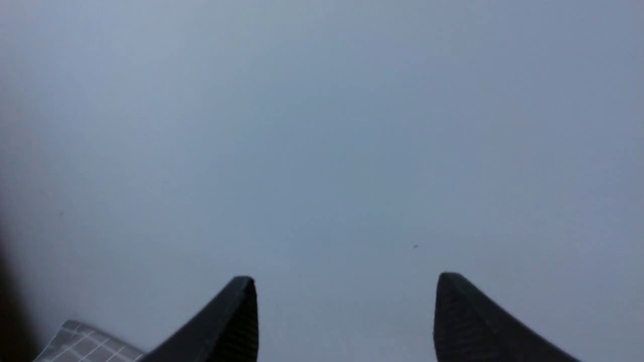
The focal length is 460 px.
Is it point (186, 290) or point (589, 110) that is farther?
point (186, 290)

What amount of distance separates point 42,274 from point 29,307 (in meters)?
0.172

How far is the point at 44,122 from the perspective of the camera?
0.773m

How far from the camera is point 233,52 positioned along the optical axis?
0.525 m

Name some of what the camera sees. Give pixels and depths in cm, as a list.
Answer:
- pale wall [322,126]: 51.5 cm

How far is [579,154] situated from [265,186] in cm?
36.3

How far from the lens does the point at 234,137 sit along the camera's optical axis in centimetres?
58.5

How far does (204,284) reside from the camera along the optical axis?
2.484ft

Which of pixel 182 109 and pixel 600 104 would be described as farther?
pixel 182 109

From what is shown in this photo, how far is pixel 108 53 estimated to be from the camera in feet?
2.048

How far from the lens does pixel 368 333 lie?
625 mm

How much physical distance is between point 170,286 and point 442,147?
56.9cm

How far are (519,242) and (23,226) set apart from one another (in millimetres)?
988

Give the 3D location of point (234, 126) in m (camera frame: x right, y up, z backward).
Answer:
(-0.123, 0.079, -0.576)

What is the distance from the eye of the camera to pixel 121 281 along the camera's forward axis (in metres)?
0.878

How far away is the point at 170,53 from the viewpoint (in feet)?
1.869

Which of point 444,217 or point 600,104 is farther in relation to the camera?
point 444,217

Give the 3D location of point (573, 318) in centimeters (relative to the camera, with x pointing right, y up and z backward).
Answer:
(25.0, -13.4, -47.5)
